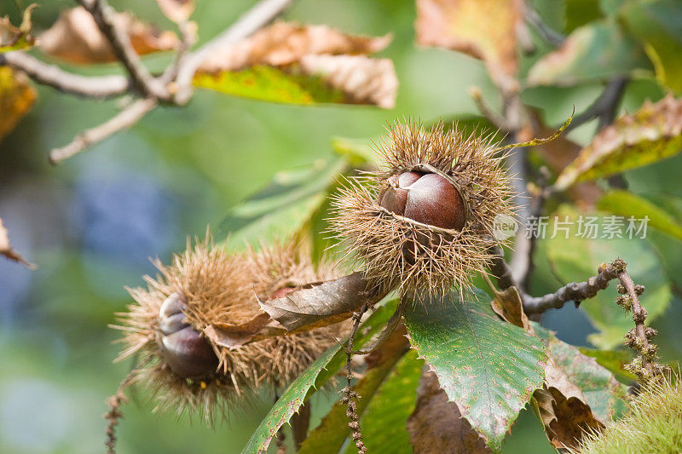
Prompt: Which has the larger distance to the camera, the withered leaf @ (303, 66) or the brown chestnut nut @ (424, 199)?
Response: withered leaf

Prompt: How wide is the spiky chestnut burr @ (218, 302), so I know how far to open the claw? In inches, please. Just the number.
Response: 2.5

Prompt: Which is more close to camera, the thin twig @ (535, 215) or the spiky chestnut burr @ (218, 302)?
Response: spiky chestnut burr

